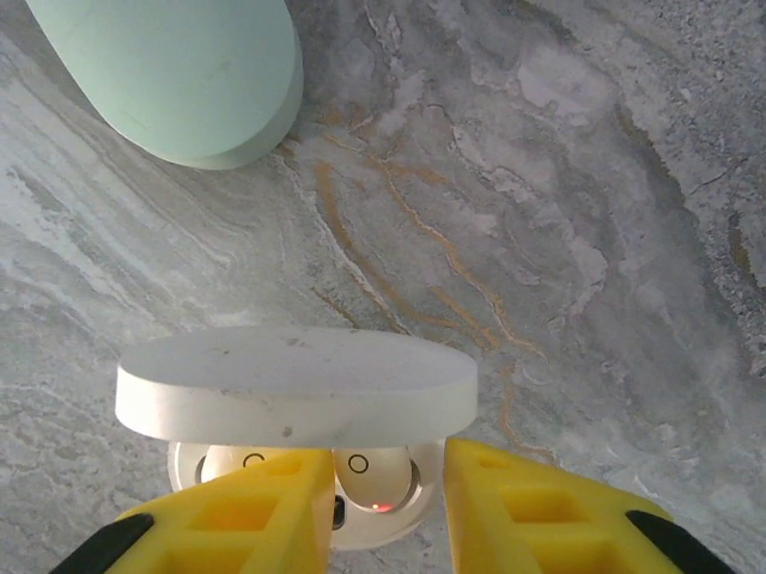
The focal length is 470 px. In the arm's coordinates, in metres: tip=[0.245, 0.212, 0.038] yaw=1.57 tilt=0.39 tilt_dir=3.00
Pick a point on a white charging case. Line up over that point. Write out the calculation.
White charging case: at (295, 386)
Going straight down, the gripper lands at: (389, 463)
Gap right in the image ≈ -0.014 m
Gap up in the image ≈ 0.024 m
Image right, in the arm's axes = (cos(yaw), sin(yaw)) = (cos(1.57), sin(1.57)) = (0.001, 1.000)
Image up, in the arm's axes = (-sin(yaw), cos(yaw)) = (-1.000, 0.001)
Move = gap right · image right + gap up · image up = -0.014 · (0.001, 1.000) + 0.024 · (-1.000, 0.001) = (-0.024, -0.014) m
Target = tip + move = (0.245, 0.212) + (-0.024, -0.014) = (0.221, 0.198) m
Distance to move = √((-0.024)² + (-0.014)²) = 0.028 m
Lined up before moving (within 0.02 m)? 0.028 ≥ 0.02, so no
